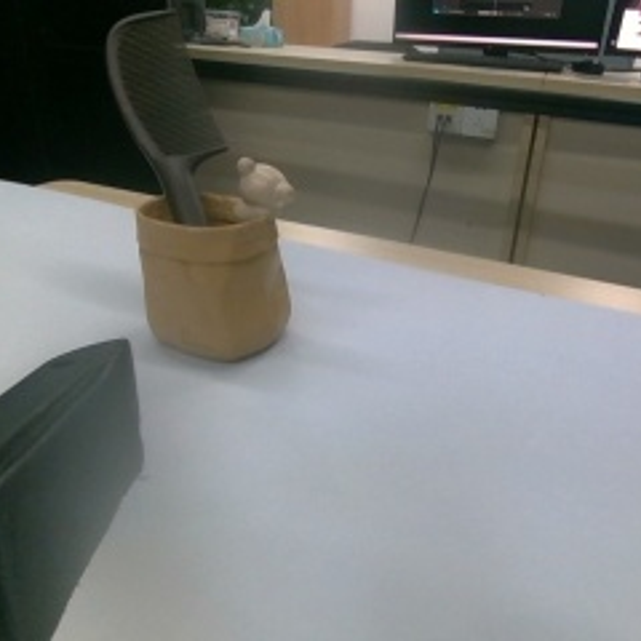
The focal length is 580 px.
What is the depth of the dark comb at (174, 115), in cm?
37.2
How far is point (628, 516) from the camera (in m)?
0.237
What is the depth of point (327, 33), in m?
2.324
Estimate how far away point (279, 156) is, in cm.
168.3
